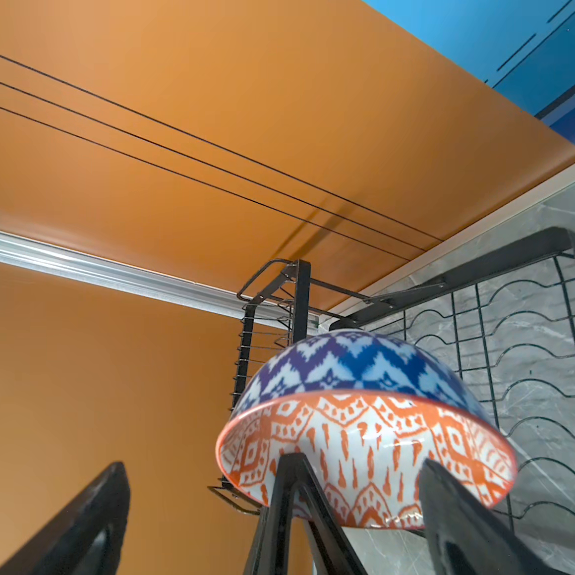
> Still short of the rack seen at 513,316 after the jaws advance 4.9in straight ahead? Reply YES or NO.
YES
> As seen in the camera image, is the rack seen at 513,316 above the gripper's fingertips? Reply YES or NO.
YES
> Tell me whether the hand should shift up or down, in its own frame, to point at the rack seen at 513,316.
down
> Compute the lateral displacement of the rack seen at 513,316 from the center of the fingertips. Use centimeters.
29.5cm right
